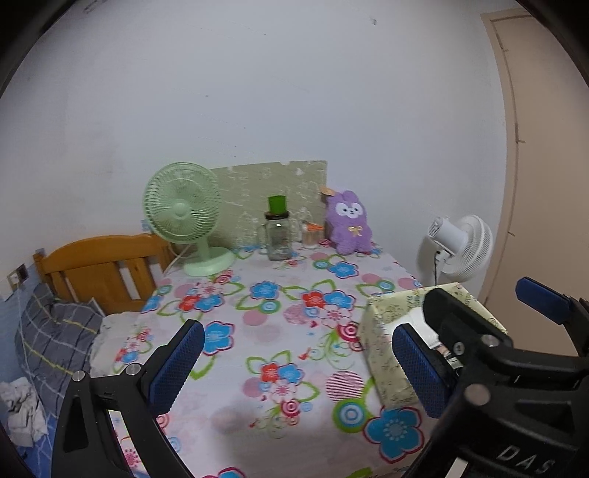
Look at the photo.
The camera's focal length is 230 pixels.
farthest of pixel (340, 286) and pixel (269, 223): pixel (269, 223)
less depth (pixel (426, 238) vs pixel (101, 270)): pixel (101, 270)
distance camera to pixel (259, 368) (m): 0.334
